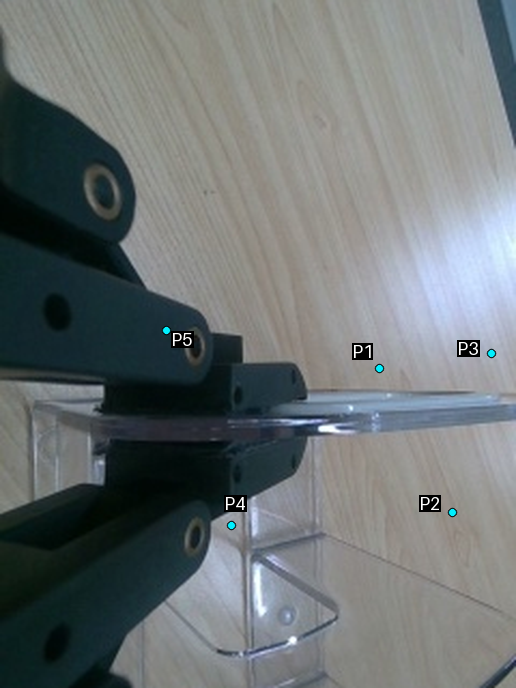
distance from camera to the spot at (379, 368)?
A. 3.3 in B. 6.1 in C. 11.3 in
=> C. 11.3 in
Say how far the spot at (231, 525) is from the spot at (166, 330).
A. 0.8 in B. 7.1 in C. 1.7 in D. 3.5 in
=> B. 7.1 in
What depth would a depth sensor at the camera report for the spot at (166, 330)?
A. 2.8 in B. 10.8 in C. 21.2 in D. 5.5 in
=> A. 2.8 in
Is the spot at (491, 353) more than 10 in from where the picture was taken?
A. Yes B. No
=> A. Yes
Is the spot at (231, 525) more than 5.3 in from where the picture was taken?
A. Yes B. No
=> A. Yes
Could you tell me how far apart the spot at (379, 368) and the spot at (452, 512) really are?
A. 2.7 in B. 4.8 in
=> B. 4.8 in
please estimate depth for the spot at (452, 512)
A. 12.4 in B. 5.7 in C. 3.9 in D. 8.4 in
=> A. 12.4 in
